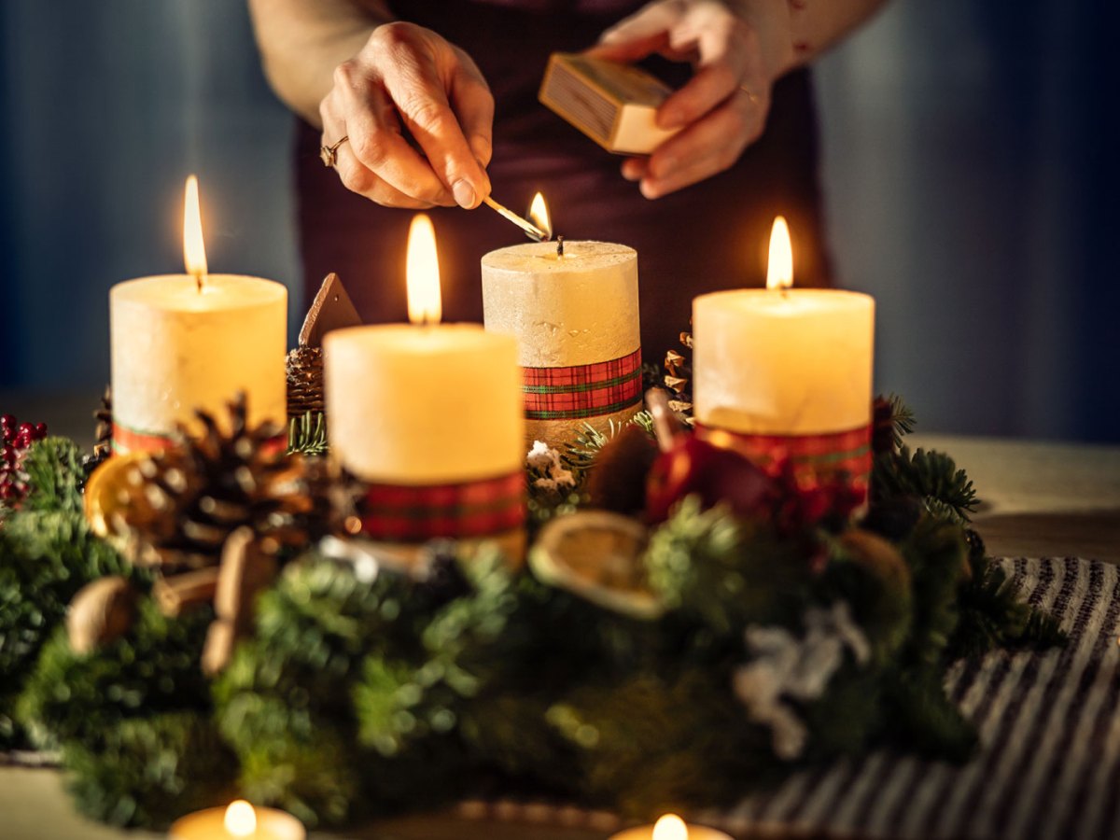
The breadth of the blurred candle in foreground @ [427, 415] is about 66 mm.
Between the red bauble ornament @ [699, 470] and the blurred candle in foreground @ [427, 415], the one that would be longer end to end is the blurred candle in foreground.
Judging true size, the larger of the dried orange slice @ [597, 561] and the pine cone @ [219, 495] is the pine cone.
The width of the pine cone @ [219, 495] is 53 mm.
